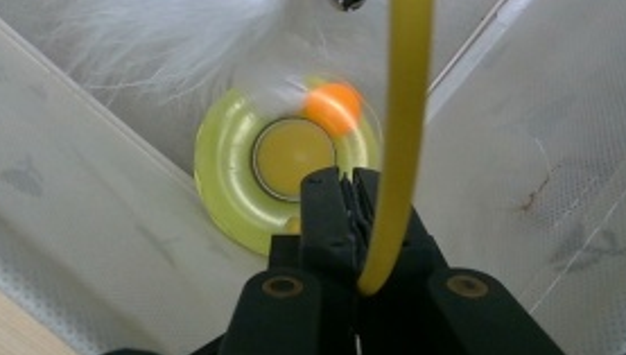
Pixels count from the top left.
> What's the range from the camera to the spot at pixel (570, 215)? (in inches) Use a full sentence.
The distance between the lens and the spot at pixel (570, 215) is 4.8 in.
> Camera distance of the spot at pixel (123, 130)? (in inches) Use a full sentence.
From the viewpoint of this photo, the spot at pixel (123, 130) is 10.1 in away.
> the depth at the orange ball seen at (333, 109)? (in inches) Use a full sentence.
From where the picture was taken, the orange ball seen at (333, 109) is about 8.4 in away.
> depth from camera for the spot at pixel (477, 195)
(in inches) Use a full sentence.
The distance from the camera to the spot at pixel (477, 195) is 6.7 in.
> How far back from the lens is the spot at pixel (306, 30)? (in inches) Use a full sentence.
The range from the camera to the spot at pixel (306, 30) is 10.4 in.
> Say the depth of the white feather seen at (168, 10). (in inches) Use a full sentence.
In camera coordinates, the white feather seen at (168, 10) has a depth of 10.0 in.
